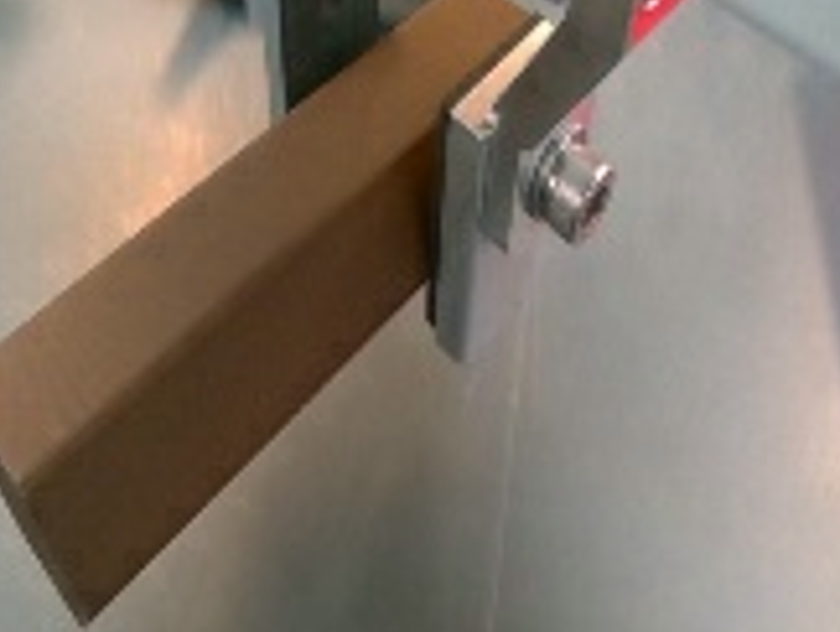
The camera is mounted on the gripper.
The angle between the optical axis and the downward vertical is 43°.
